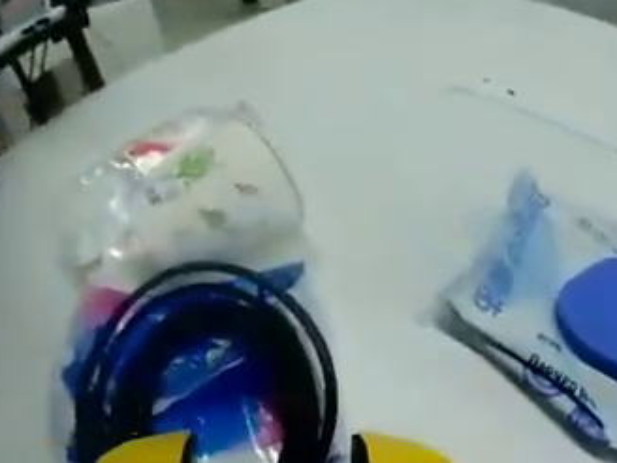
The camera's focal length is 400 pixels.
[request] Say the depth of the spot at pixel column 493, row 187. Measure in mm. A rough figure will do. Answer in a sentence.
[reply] The range from the camera to the spot at pixel column 493, row 187 is 245 millimetres.
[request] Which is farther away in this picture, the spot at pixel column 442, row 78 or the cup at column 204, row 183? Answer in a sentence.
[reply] From the camera's viewpoint, the farther of the spot at pixel column 442, row 78 and the cup at column 204, row 183 is the spot at pixel column 442, row 78.
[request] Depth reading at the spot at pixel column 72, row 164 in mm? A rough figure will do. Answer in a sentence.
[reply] The spot at pixel column 72, row 164 appears at a camera distance of 362 millimetres.
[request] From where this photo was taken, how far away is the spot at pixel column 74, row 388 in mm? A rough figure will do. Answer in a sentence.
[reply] Looking through the camera, the spot at pixel column 74, row 388 is about 144 millimetres away.
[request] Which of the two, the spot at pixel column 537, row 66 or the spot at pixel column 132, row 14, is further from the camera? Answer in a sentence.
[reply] From the camera's viewpoint, the farther of the spot at pixel column 537, row 66 and the spot at pixel column 132, row 14 is the spot at pixel column 132, row 14.
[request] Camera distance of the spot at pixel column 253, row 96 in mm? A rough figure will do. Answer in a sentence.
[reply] Looking through the camera, the spot at pixel column 253, row 96 is about 396 millimetres away.
